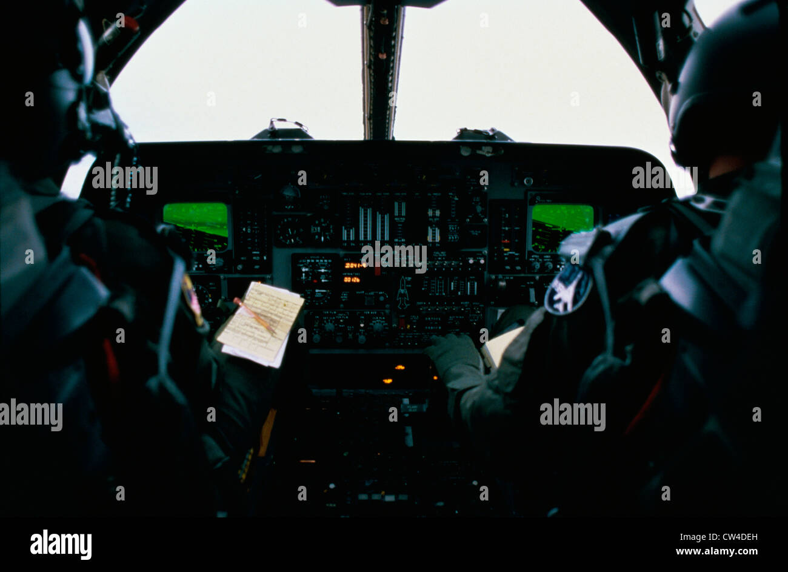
1. I want to know how far the shoulder patch at pixel (x=568, y=290) is from the camera.
Approx. 70.9 centimetres.
2. Estimate depth: the instrument panel at pixel (x=383, y=227).
Approx. 139.7 centimetres.
3. What is the depth value of the yellow notepad at pixel (x=254, y=332)?
Approx. 99.7 centimetres.
4. The spot at pixel (x=48, y=227) and the gray flight glove at pixel (x=453, y=353): distance?
Approx. 85.0 centimetres.
5. How far from the yellow notepad at pixel (x=254, y=332) is the instrument panel at pixel (x=383, y=227)?
Approx. 55.8 centimetres.
